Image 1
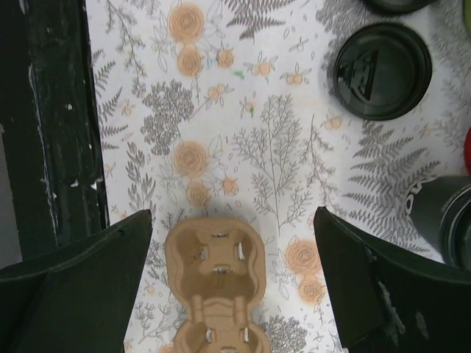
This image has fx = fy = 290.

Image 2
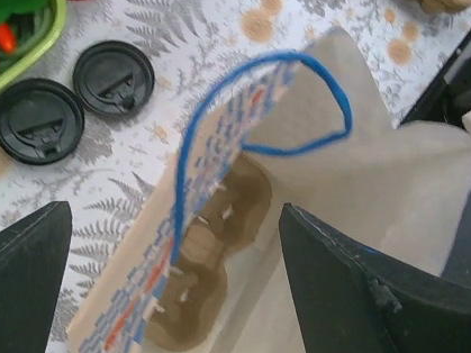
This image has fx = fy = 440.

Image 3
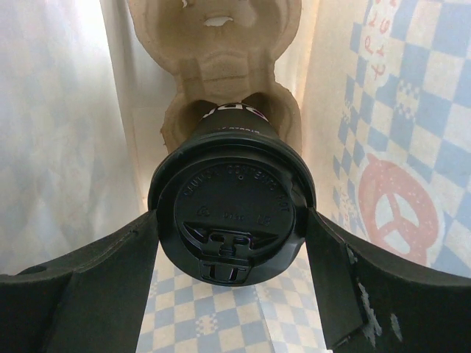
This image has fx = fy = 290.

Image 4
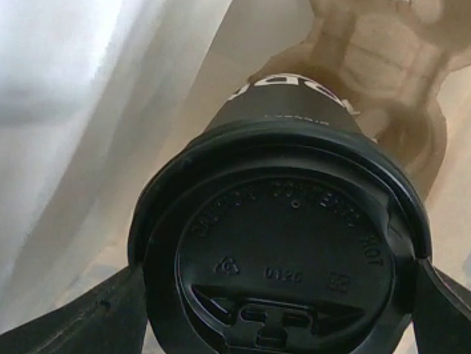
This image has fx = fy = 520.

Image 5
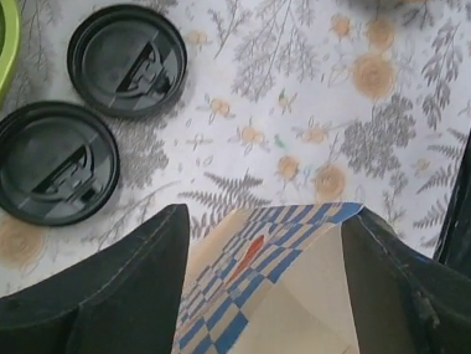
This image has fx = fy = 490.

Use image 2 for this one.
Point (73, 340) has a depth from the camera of 432 mm.
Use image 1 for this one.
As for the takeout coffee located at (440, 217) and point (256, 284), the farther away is point (256, 284).
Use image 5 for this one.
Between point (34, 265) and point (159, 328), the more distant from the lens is point (34, 265).
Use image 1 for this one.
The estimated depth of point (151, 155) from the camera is 336 mm.
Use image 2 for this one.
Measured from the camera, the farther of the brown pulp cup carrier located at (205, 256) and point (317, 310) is the brown pulp cup carrier located at (205, 256).
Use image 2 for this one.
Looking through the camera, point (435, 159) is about 329 mm away.
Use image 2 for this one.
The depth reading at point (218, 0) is 563 mm.
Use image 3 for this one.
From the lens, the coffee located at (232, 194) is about 138 mm away.
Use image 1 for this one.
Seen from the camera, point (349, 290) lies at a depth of 104 mm.
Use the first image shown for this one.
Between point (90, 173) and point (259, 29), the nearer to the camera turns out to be point (259, 29).
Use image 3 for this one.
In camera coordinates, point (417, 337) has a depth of 60 mm.
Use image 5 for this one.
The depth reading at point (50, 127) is 372 mm.
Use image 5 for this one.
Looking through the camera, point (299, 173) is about 418 mm away.
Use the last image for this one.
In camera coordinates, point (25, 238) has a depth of 385 mm.
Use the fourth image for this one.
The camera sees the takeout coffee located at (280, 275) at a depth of 141 mm.
